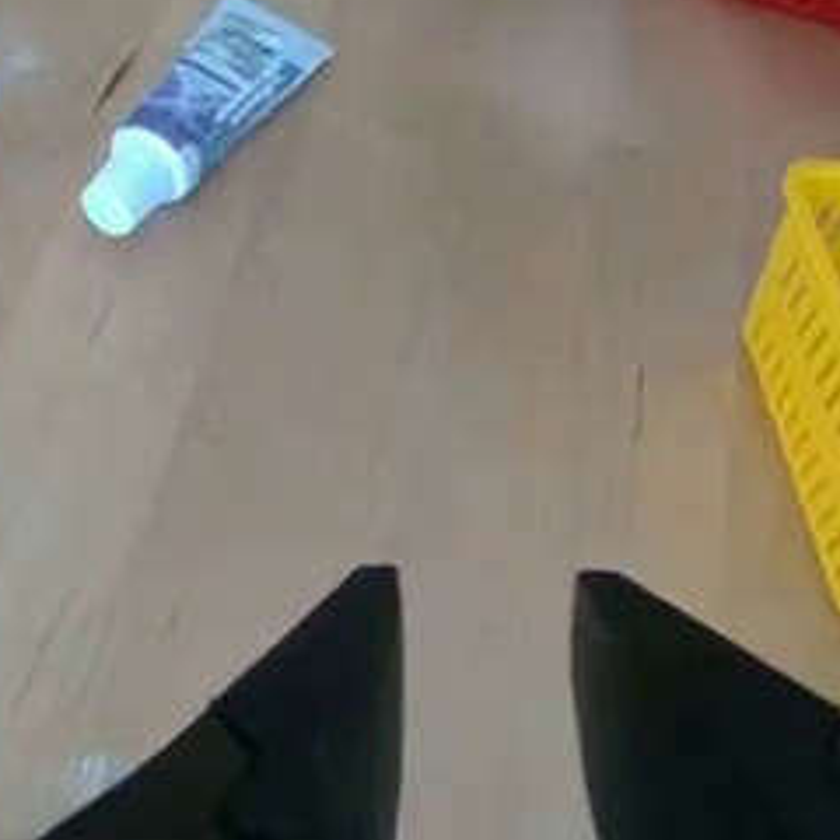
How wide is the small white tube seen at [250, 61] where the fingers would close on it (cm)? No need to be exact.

Around 3 centimeters across.

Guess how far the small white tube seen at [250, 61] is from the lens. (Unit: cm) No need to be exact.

33 centimeters from the camera.

